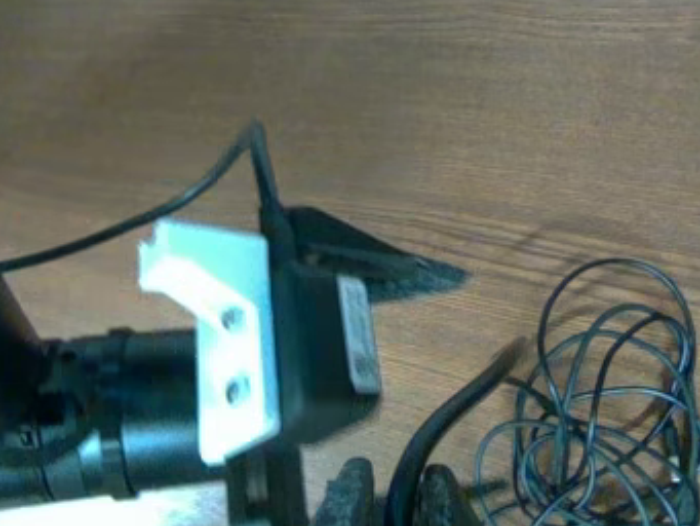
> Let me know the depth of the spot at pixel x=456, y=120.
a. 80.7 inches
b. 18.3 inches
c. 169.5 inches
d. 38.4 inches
b
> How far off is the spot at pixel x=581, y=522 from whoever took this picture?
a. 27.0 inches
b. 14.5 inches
b
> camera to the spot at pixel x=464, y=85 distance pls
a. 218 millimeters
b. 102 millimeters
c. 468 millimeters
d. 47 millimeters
c
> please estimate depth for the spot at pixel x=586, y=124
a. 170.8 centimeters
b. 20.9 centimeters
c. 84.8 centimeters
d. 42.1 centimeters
d
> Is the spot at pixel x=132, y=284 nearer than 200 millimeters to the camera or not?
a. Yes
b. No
b
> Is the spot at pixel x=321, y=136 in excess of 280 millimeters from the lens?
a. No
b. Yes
b
